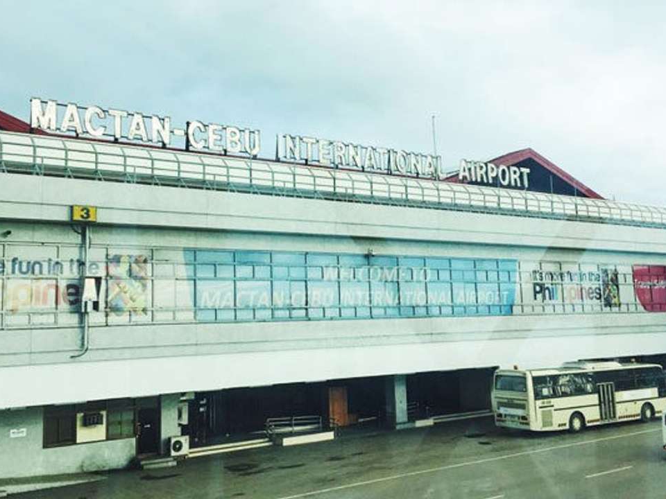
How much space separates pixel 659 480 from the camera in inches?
809

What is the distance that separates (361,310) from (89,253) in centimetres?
1329

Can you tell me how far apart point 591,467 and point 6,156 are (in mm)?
24819

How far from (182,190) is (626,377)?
23.5m

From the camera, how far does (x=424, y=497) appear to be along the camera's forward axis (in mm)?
19894

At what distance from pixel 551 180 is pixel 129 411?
38738 millimetres

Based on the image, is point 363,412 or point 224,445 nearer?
point 224,445

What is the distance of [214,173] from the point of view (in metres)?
30.5

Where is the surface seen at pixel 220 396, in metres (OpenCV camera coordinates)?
(-5.71, 7.50, 33.28)

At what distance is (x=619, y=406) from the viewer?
32391 mm

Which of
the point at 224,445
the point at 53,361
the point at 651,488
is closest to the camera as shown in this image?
the point at 651,488

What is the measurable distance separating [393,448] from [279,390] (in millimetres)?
8616

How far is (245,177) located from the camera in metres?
31.3

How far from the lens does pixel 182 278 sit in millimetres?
27805

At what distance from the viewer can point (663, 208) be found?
49.5 metres

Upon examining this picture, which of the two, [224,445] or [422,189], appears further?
[422,189]

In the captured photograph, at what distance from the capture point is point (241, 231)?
2906cm

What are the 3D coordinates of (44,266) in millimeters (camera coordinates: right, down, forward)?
(-11012, 647, 24957)

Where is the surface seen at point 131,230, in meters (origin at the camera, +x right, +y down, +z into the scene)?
(-8.27, -0.78, 26.80)

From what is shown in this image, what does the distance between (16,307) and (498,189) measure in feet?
94.0

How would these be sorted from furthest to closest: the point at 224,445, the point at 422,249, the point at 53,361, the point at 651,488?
the point at 422,249
the point at 224,445
the point at 53,361
the point at 651,488

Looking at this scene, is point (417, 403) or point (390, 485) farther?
point (417, 403)

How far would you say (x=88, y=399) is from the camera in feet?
81.0
